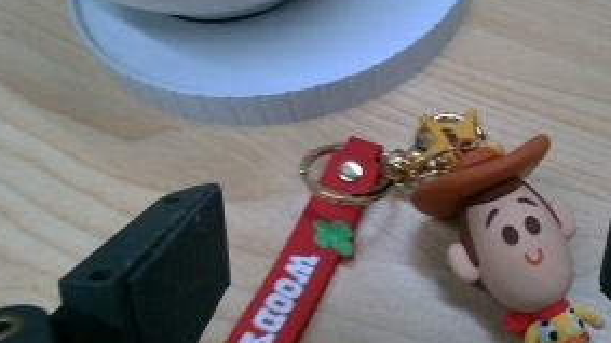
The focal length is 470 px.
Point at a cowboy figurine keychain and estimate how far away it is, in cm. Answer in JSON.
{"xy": [510, 253], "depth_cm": 11.7}
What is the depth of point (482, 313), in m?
0.131
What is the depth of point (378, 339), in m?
0.129
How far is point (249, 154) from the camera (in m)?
0.162
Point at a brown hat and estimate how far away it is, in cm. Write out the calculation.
Location: (484, 169)
Edges: (418, 207), (546, 136)
Span in the image = √((546 − 418)² + (207 − 136)²) = 146 px
Real span ≈ 3.8 cm
Depth = focal length × real span / span in the image = 470 × 3.8 / 146 = 12.2 cm
